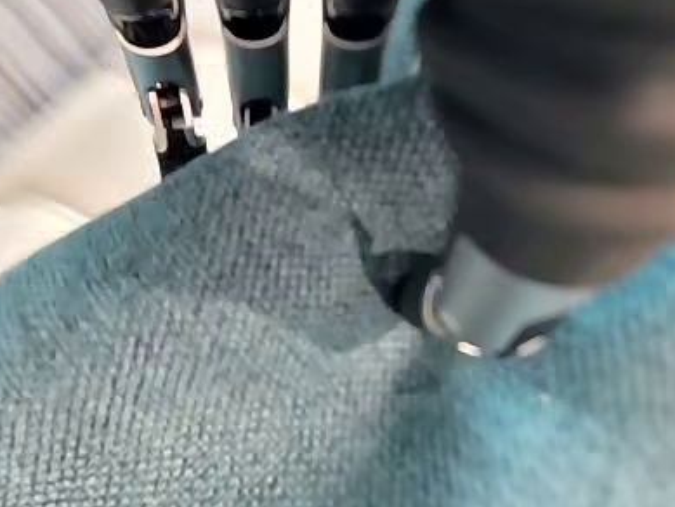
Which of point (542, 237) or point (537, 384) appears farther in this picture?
point (537, 384)

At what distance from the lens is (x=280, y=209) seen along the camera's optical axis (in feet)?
0.327

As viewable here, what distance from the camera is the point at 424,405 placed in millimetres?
99

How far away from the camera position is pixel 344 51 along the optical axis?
12.0 cm

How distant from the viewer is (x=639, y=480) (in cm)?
9.5

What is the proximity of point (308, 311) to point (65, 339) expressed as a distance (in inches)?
1.62

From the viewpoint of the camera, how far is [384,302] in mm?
100

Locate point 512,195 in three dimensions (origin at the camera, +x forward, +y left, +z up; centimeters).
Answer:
(6.5, -2.1, 0.7)

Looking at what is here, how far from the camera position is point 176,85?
5.37 inches

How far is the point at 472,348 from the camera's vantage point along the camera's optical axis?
0.319 feet

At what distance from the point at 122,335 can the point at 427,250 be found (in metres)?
0.055

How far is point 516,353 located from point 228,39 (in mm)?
96

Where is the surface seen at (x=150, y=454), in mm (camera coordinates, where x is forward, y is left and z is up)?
(91, 31, -33)

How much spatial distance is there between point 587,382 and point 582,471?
0.60 inches

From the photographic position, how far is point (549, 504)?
9.3cm

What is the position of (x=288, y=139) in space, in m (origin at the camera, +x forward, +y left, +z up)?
(0.103, 0.009, 0.022)

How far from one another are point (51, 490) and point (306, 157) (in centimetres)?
7.0

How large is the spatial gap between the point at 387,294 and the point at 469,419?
0.026m

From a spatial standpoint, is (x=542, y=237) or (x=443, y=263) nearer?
(x=542, y=237)

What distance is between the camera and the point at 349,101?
10.4cm

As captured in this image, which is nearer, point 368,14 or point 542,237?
point 542,237
